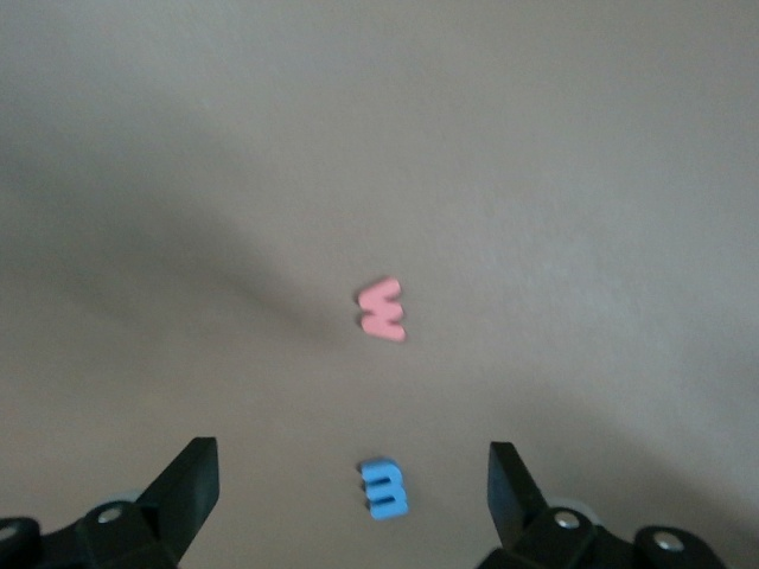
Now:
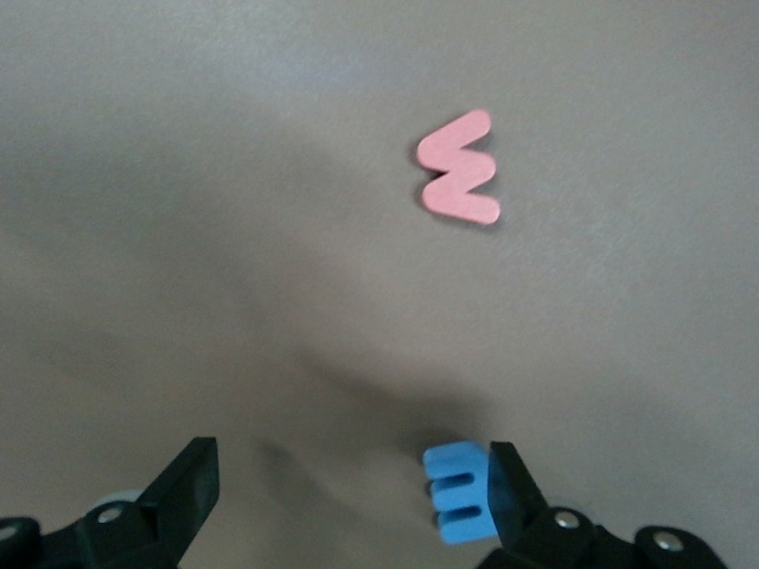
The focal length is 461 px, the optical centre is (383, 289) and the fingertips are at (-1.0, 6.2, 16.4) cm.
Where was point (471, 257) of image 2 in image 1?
[390, 357]
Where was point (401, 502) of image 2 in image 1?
[347, 494]
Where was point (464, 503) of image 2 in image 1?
[385, 495]
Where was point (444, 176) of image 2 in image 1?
[373, 315]
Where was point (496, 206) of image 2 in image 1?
[404, 331]
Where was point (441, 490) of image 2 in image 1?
[372, 487]
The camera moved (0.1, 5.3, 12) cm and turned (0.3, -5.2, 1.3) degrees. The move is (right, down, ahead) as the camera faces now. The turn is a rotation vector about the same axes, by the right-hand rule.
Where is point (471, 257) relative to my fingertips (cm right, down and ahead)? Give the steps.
Match in image 1: (390, 357)
Lens distortion: small
Corrected for the turn = (390, 357) rotated by (-0.3, 5.2, -1.3) degrees = (434, 359)
Disparity in y = 359 - 257 = 102 px
Pixels from centre = 359 - 289 = 70 px
Depth = (focal length * move down - pixels from centre * move ahead) / disparity = (461 * 5.3 - 70 * 12) / 102 = (2443.3 - 840) / 102 = 1603.3 / 102 = 15.7 cm
Right of the camera = (x - centre x) * depth / focal length = (471 - 383) * 15.7 / 461 = 3.0 cm
Down from the camera = (y - centre y) * depth / focal length = (257 - 289) * 15.7 / 461 = -1.1 cm
From the fingertips = (right, down, depth) - fingertips = (3.0, -1.1, 15.7) - (-1.0, 6.2, 16.4) = (4.0, -7.3, -0.7) cm
Between the fingers? no
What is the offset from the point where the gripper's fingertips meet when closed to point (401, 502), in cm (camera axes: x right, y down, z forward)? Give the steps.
Match in image 1: (347, 494)
Lens distortion: small
Corrected for the turn = (347, 494) rotated by (-0.3, 5.2, -1.3) degrees = (394, 497)
Disparity in x = 394 - 401 = -7 px, too small to triangulate
Estimated depth: about 17.3 cm
Right of the camera = (x - centre x) * depth / focal length = (401 - 383) * 17.3 / 461 = 0.7 cm
Down from the camera = (y - centre y) * depth / focal length = (502 - 289) * 17.3 / 461 = 8.0 cm
From the fingertips = (right, down, depth) - fingertips = (0.7, 8.0, 17.3) - (-1.0, 6.2, 16.4) = (1.7, 1.8, 0.9) cm
Between the fingers? no
